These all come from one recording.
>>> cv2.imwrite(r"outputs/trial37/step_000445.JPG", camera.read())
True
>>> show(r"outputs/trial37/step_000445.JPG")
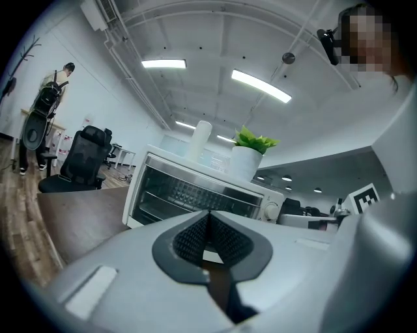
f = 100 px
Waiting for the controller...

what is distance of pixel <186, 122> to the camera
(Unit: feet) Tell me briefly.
Around 17 ft.
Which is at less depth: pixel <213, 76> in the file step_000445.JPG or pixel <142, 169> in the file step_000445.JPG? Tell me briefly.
Pixel <142, 169> in the file step_000445.JPG is nearer the lens.
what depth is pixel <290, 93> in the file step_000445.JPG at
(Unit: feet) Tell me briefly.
6 ft, roughly.
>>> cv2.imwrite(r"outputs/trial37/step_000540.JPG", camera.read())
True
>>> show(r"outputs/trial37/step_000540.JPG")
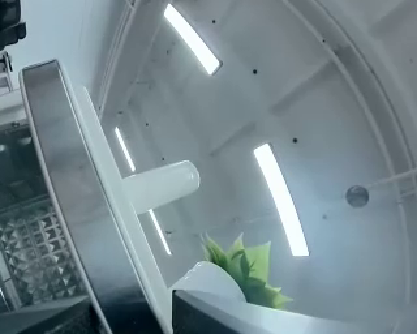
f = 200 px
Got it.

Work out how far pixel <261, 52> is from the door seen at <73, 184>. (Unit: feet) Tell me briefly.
Best guess: 10 ft.
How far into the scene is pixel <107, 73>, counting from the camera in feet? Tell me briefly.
Approximately 12 ft.
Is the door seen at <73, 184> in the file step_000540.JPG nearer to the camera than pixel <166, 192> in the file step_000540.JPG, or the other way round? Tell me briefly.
The nearer one is the door seen at <73, 184> in the file step_000540.JPG.
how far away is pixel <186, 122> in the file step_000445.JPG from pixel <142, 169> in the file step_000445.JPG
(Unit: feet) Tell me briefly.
About 18 ft.
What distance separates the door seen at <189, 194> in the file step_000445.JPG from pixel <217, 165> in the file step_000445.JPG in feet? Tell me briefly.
approx 16 ft
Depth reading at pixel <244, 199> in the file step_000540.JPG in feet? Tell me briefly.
Roughly 11 ft.
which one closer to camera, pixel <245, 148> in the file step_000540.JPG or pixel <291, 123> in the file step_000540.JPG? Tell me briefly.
The closer one is pixel <291, 123> in the file step_000540.JPG.
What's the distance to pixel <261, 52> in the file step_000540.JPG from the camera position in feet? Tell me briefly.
9 ft or so.
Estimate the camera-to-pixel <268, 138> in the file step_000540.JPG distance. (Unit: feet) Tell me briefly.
It's roughly 10 ft from the lens.
